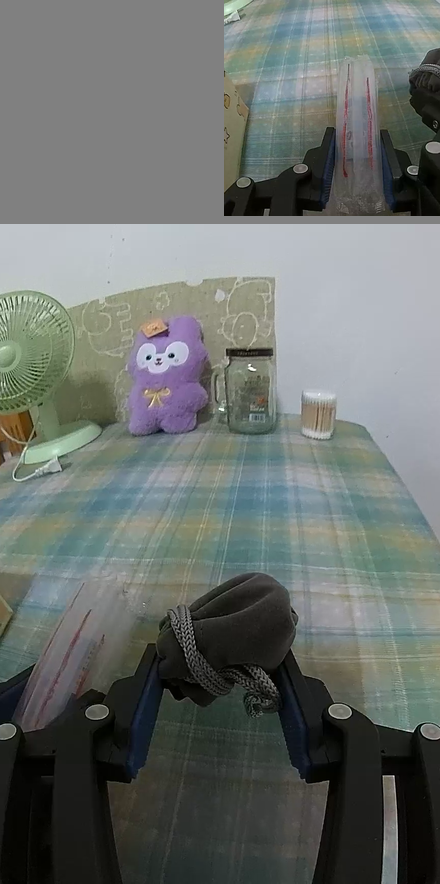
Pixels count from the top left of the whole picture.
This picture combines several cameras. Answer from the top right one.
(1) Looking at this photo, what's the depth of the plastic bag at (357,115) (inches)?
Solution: 4.4
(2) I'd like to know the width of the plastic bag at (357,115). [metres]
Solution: 0.024
